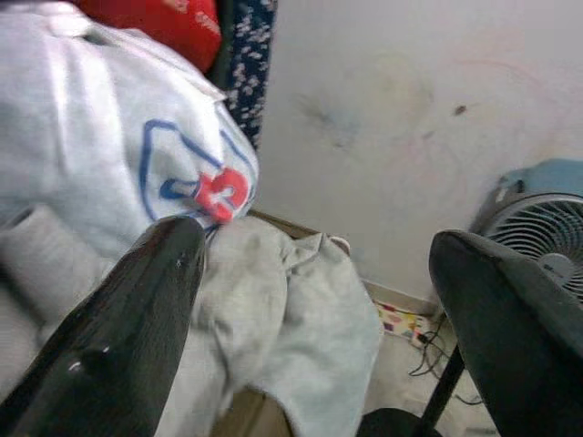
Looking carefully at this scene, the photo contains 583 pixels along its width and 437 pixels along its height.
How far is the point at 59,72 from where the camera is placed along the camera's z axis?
24.0 centimetres

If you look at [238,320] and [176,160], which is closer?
[238,320]

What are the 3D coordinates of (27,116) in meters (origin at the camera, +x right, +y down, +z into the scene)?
(-0.156, -0.059, 0.216)

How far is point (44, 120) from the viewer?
0.720ft

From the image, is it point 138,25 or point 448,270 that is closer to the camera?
point 448,270

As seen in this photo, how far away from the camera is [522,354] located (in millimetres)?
66

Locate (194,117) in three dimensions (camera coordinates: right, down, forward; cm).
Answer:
(-8.4, -8.3, 31.0)

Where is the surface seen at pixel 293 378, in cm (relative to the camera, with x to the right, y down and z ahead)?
(-0.1, 10.9, 25.2)

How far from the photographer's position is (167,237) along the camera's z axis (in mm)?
85

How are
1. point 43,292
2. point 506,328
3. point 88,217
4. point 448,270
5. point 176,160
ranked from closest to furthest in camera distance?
1. point 506,328
2. point 448,270
3. point 43,292
4. point 88,217
5. point 176,160

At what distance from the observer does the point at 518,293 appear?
0.225ft

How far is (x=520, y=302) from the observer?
0.220 feet

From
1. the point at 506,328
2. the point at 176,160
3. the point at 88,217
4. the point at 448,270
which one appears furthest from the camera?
the point at 176,160

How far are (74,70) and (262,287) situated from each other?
19.4cm

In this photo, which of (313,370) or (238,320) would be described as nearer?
(238,320)

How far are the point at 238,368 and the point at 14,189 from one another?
159 millimetres

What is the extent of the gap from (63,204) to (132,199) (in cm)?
4.6

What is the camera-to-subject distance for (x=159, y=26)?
14.07 inches

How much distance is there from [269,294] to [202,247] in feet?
0.534

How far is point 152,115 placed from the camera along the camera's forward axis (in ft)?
0.880

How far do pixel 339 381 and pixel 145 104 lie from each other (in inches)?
9.88

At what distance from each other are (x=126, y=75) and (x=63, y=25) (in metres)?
0.058

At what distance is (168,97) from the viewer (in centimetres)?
29.3
